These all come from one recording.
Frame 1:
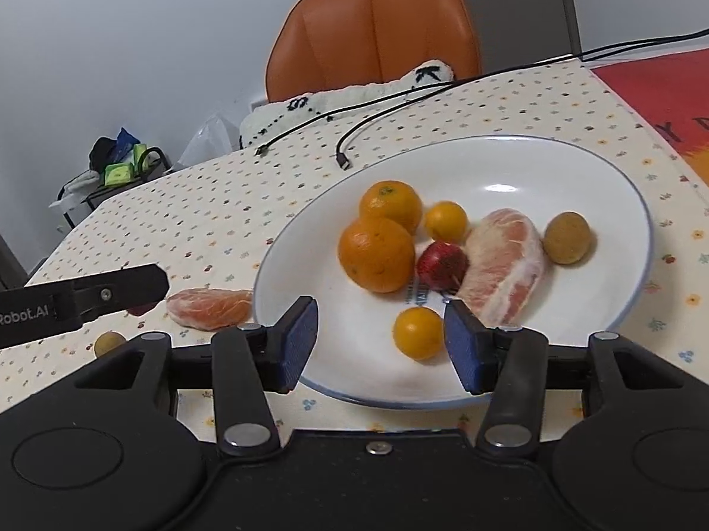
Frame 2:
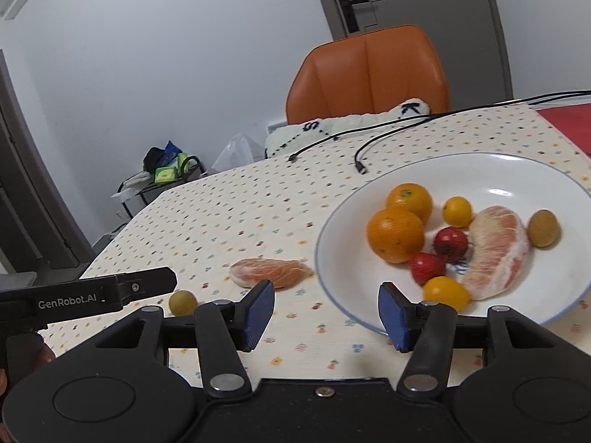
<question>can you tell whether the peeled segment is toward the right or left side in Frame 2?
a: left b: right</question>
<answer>b</answer>
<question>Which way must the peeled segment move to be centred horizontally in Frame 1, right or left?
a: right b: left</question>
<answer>a</answer>
